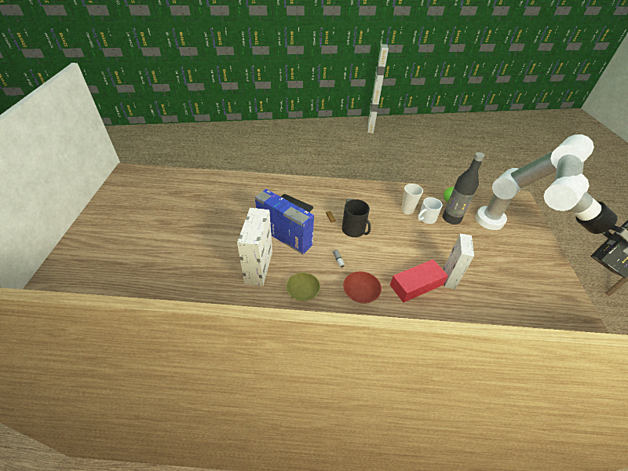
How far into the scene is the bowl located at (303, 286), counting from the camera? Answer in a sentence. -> The range from the camera to the bowl located at (303, 286) is 1.17 meters.
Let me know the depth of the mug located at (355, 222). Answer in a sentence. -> The camera sees the mug located at (355, 222) at a depth of 1.28 meters.
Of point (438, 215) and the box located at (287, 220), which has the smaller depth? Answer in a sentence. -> In the comparison between point (438, 215) and the box located at (287, 220), the closer to the camera is the box located at (287, 220).
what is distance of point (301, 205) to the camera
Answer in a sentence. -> The photo places point (301, 205) at a depth of 1.44 meters.
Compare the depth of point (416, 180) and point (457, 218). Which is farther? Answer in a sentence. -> Comparing how far point (416, 180) and point (457, 218) are from the camera, the farther is point (416, 180).
